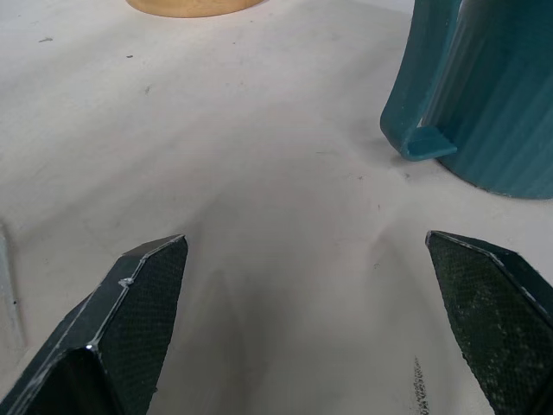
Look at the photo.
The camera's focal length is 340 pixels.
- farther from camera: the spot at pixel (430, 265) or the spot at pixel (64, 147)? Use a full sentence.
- Of the two, the spot at pixel (430, 265) and the spot at pixel (64, 147), the farther is the spot at pixel (64, 147).
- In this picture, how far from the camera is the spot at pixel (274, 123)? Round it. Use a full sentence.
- Along the camera's viewing axis, the spot at pixel (274, 123) is 6 inches out.
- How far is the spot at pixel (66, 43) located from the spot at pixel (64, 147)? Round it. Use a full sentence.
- Taking depth into account, the spot at pixel (66, 43) and the spot at pixel (64, 147) are 4 inches apart.
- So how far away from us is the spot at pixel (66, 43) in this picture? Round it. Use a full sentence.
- The spot at pixel (66, 43) appears at a camera distance of 9 inches.
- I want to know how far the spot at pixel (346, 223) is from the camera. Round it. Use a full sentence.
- From where the picture was taken, the spot at pixel (346, 223) is about 5 inches away.
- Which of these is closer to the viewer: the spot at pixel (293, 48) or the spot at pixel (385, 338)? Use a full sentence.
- Of the spot at pixel (293, 48) and the spot at pixel (385, 338), the shallower in depth is the spot at pixel (385, 338).
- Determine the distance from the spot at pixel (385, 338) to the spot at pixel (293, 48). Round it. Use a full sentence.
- The straight-line distance between the spot at pixel (385, 338) and the spot at pixel (293, 48) is 7 inches.
